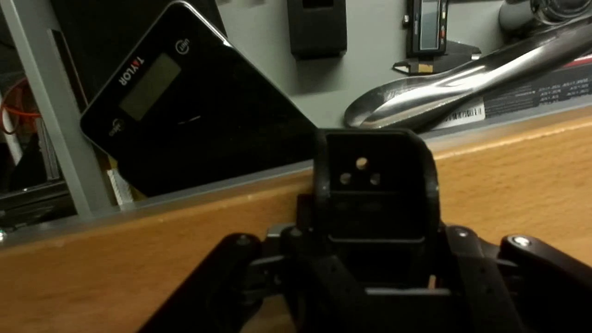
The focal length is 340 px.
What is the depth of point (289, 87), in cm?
31.9
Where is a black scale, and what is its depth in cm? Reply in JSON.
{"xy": [194, 116], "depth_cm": 28.9}
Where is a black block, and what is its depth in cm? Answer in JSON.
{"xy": [318, 30], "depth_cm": 26.9}
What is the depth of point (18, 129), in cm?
120.9
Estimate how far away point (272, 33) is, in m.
0.31
